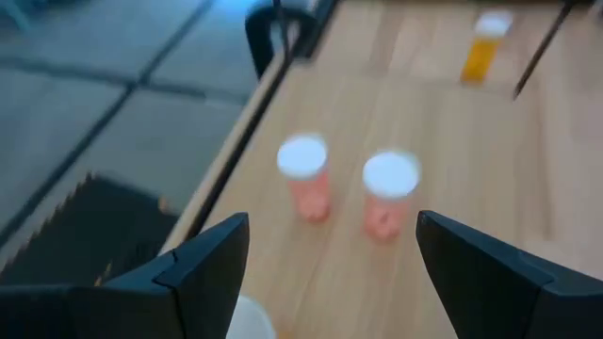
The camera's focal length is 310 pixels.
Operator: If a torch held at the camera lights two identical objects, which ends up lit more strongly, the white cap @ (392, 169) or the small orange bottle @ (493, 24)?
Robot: The white cap.
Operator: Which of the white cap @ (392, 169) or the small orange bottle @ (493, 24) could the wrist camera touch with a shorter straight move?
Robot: The white cap.
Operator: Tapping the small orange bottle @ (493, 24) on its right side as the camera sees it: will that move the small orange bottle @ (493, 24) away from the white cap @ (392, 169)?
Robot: No.
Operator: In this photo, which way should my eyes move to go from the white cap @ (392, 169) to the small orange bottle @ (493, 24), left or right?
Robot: Right.
